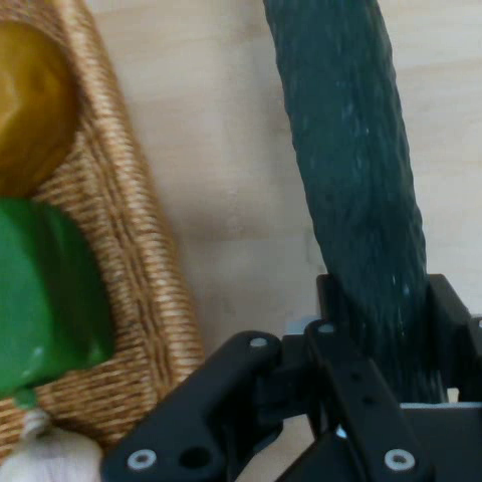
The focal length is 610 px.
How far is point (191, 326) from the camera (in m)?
0.265
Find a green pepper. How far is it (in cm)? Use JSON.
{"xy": [25, 300], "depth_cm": 23.0}
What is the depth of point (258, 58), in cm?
27.9
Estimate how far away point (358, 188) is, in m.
0.173
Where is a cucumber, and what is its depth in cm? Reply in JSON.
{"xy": [360, 181], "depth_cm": 17.3}
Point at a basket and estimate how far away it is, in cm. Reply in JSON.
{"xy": [129, 251], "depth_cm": 27.8}
